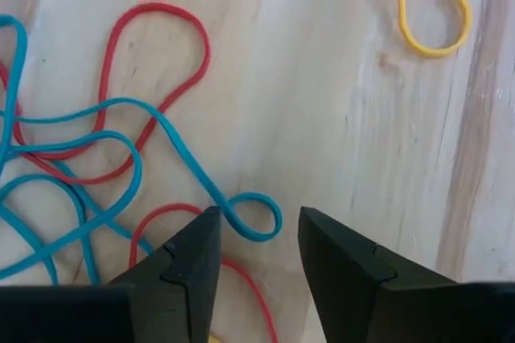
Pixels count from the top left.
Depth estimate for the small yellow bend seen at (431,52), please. 12.3 cm
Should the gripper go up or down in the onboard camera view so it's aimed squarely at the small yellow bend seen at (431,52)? up
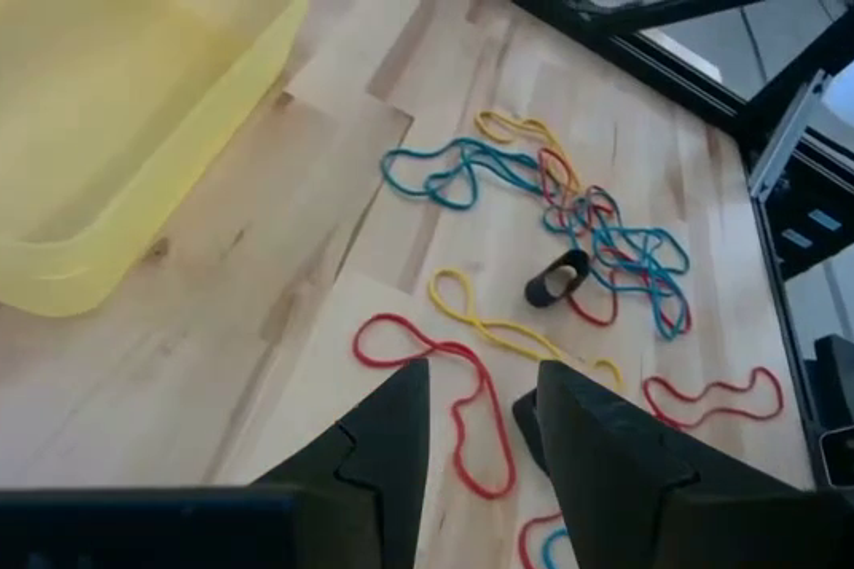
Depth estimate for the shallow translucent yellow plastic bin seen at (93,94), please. 28.1 cm
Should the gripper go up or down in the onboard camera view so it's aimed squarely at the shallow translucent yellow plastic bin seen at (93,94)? up
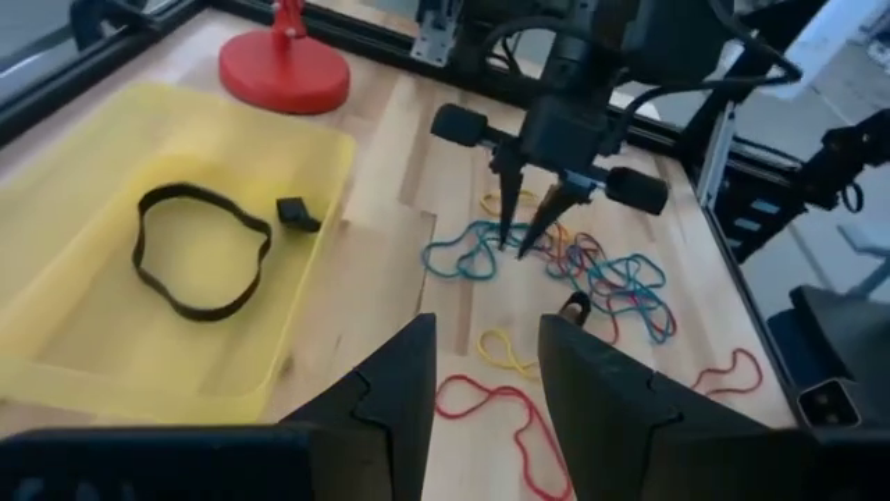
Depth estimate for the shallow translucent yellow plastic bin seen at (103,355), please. 28.2 cm
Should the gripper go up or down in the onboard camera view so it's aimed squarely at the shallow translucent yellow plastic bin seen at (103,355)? down
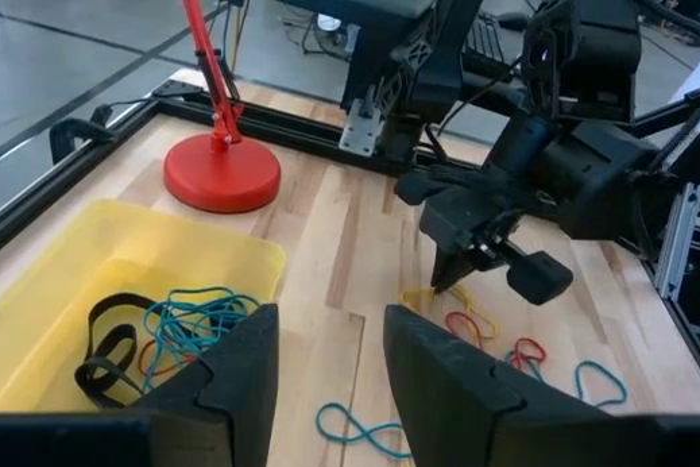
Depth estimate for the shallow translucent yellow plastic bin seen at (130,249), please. 43.4 cm
